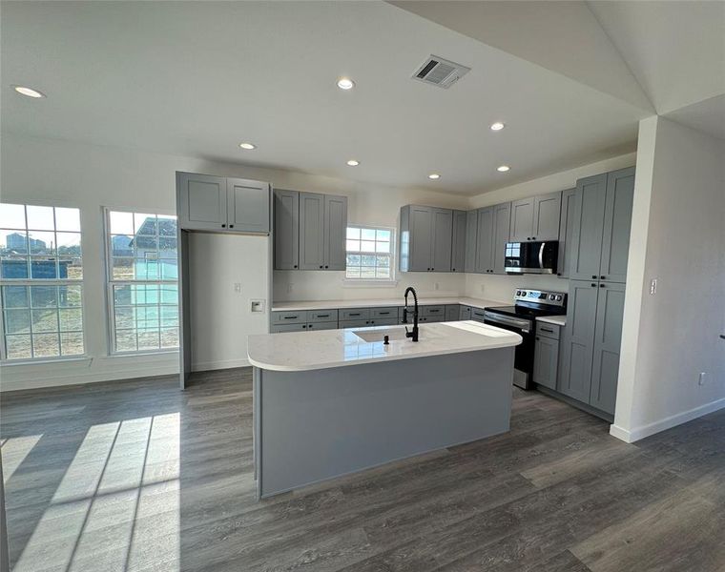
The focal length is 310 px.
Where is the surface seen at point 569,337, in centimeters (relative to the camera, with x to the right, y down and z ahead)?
(222, 55, 330)

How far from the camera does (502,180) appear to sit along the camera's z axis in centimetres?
437

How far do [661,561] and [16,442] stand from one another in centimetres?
436

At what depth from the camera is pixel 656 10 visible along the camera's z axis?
1867 mm

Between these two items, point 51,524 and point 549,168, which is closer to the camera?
point 51,524

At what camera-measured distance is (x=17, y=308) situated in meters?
3.37

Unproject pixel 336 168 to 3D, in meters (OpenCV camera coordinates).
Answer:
(-0.34, -1.53, 3.99)

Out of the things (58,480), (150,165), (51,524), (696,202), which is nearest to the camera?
(51,524)

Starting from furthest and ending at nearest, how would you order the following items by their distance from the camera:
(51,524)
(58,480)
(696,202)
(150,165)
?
(150,165)
(696,202)
(58,480)
(51,524)

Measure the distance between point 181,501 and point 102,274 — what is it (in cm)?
297

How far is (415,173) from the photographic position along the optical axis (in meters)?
4.17

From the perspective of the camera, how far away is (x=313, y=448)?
2.04 metres

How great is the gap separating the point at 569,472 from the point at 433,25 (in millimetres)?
3003

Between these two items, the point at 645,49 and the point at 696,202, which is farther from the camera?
the point at 696,202

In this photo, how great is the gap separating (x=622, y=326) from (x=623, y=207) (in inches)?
43.1

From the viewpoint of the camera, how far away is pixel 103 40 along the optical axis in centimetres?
177

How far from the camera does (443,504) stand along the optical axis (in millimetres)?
1932

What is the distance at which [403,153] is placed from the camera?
3432 mm

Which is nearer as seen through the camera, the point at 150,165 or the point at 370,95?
the point at 370,95

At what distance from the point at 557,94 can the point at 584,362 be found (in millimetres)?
2514

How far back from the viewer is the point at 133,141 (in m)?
3.29

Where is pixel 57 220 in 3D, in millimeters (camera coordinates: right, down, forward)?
(-3411, -731, 3439)

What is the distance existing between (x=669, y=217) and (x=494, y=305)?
218 cm
